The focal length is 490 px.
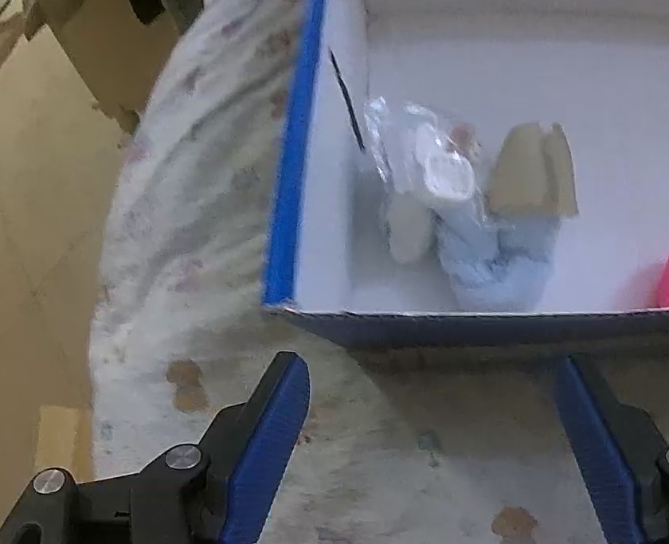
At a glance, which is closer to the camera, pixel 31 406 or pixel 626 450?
pixel 626 450

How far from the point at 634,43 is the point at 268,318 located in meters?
0.29

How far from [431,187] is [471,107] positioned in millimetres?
102

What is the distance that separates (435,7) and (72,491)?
0.32m

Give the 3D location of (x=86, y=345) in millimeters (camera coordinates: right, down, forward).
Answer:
(-505, 152, 894)

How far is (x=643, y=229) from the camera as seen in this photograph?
0.22 m

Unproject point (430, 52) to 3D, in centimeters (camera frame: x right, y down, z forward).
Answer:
(5.7, -13.8, 28.3)

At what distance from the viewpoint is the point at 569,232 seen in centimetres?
23.3

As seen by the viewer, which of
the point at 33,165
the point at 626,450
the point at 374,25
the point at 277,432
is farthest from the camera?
the point at 33,165

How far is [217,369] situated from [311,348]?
0.05m

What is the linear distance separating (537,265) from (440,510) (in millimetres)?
121

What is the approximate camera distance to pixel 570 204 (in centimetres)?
19.1

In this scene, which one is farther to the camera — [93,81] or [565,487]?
[93,81]

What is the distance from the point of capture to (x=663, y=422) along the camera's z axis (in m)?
0.19

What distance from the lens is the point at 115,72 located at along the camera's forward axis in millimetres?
875

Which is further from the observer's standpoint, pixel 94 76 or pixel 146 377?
pixel 94 76

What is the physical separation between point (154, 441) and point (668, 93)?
0.36 meters

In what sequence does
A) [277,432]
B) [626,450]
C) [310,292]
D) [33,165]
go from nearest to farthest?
[626,450], [277,432], [310,292], [33,165]

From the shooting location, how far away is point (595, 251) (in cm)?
22.7

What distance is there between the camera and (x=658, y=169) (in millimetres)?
229

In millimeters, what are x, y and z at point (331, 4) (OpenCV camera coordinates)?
(-5, -109, 181)

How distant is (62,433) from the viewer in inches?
25.48

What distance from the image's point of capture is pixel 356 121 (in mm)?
244
